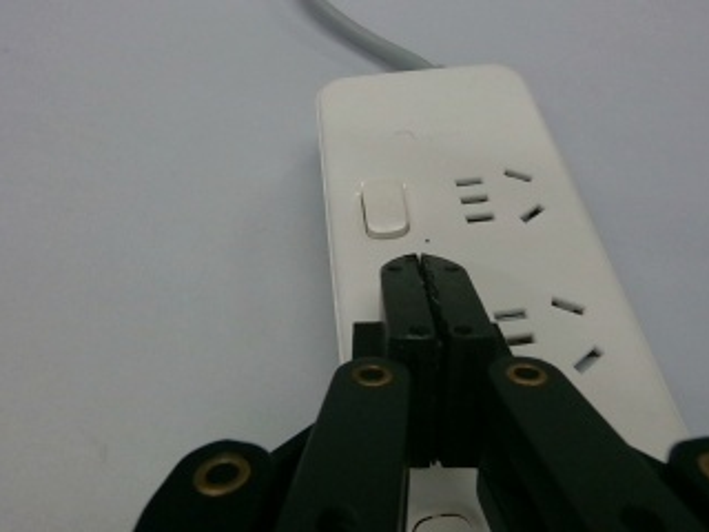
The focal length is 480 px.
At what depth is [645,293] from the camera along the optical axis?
145 mm

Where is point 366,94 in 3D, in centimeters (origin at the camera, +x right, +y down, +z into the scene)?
(0.4, -5.6, 15.5)

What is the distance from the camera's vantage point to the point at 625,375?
0.335 feet

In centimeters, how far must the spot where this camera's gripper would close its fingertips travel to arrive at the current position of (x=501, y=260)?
2.6

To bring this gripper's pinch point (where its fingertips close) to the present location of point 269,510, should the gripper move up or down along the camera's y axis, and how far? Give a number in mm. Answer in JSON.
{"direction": "down", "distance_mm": 20}

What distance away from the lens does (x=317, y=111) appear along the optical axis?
155mm

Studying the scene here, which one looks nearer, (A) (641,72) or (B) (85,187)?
(B) (85,187)

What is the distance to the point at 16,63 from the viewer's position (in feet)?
0.72

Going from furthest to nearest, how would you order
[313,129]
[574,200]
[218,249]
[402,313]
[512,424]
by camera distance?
1. [313,129]
2. [218,249]
3. [574,200]
4. [402,313]
5. [512,424]

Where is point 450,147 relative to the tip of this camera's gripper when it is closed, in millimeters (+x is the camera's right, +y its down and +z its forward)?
(15, -43, 29)

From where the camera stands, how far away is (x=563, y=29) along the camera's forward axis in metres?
0.22

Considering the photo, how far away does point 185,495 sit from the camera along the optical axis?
0.180 ft

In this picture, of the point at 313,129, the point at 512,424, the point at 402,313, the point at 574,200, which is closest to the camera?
the point at 512,424

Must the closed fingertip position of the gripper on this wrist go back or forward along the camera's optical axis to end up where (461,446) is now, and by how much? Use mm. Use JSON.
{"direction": "back", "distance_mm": 34}

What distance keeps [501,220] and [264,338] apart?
0.07 m

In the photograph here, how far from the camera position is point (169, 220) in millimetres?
168

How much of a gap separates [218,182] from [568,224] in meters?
0.12

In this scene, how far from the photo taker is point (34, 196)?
0.18m

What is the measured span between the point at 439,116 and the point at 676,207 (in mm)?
90

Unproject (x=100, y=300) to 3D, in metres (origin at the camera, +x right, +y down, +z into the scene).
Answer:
(-0.079, 0.011, 0.152)

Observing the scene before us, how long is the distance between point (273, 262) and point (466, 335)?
0.306 feet

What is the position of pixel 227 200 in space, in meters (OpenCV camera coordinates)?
(-0.045, -0.023, 0.171)

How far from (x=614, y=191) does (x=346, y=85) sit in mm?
101

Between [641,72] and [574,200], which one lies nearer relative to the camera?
[574,200]

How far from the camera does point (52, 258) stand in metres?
0.16

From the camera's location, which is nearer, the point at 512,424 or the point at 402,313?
the point at 512,424
